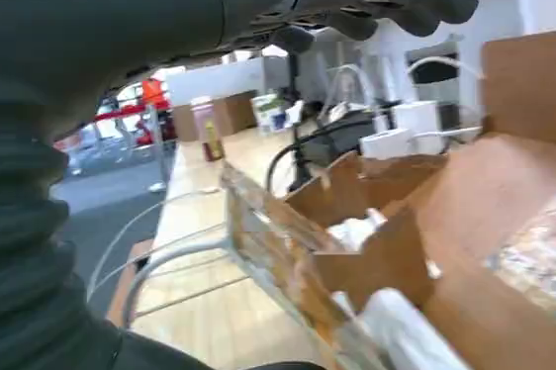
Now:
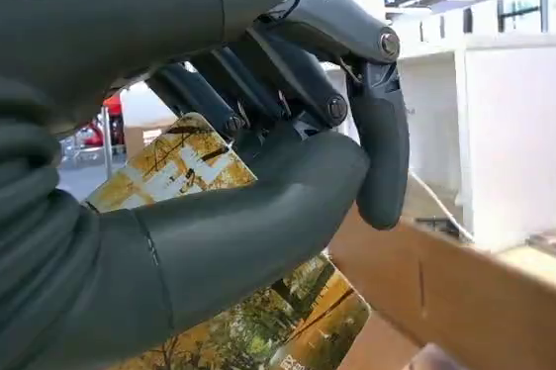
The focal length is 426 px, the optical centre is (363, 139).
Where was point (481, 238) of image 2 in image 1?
out of view
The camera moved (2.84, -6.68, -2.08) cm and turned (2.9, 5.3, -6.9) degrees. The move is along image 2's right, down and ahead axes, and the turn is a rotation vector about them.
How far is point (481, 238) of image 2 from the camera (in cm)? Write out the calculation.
Same point in image 1: out of view, so can't triangulate
Depth by eye ≈ 47.0 cm
